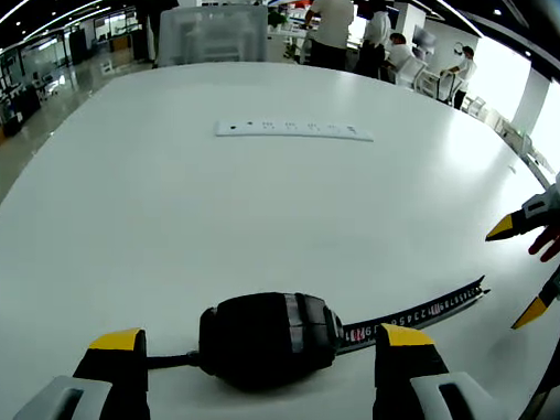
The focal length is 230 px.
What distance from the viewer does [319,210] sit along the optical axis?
0.872 feet

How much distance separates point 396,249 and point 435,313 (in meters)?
0.087

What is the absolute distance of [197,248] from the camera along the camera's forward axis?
212mm

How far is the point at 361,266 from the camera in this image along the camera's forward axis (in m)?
0.221

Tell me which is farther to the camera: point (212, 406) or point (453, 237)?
point (453, 237)

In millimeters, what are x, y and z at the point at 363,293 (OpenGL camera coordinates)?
(79, -78, -200)

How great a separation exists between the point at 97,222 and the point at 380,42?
3.523m

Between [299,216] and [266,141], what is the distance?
154mm

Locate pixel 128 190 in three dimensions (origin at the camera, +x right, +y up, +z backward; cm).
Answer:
(-19.1, 2.6, -25.2)

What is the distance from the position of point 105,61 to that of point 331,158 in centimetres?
604.7

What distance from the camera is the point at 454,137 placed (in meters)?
0.567

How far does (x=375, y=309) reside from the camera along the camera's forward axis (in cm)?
19.0

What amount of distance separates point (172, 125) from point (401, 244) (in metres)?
0.403

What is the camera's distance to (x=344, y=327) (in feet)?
0.553

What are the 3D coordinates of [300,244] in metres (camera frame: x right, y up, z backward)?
(0.020, -0.034, -0.230)

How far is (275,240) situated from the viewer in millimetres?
230

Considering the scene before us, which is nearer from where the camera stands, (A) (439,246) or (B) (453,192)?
(A) (439,246)

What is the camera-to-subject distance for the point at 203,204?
0.251 meters

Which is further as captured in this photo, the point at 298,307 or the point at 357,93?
the point at 357,93

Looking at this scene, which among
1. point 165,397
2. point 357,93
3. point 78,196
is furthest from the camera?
point 357,93

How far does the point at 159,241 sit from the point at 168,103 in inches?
14.60

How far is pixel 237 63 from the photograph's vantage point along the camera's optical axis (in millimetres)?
716

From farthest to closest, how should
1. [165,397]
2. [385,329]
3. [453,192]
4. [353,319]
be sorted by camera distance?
[453,192], [353,319], [165,397], [385,329]
